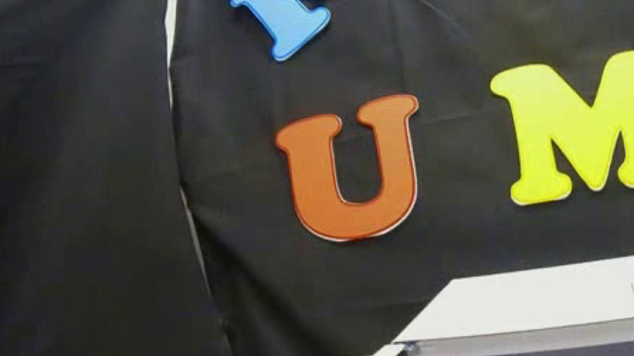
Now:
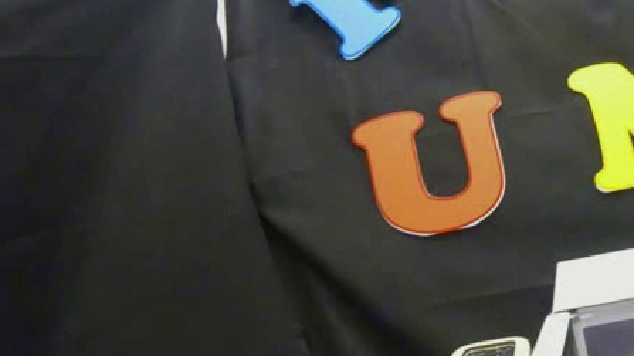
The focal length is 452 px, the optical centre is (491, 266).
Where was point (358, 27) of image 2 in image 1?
[289, 28]
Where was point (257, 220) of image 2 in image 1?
[189, 219]
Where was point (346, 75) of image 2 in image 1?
[276, 77]
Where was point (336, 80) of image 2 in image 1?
[267, 81]
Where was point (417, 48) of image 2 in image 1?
[344, 49]
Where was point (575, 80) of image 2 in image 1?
[498, 83]
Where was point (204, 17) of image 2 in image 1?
[153, 19]
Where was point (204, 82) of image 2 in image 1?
[148, 83]
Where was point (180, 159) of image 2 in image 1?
[120, 160]
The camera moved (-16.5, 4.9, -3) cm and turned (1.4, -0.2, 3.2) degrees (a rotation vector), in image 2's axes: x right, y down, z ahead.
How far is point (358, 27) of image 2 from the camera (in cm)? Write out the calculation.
Same point in image 1: (289, 28)
Lens distortion: too large to triangulate
Depth ~ 79.9 cm
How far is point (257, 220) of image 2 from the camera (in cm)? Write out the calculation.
Same point in image 1: (189, 219)
Lens distortion: too large to triangulate
Depth ~ 83.8 cm
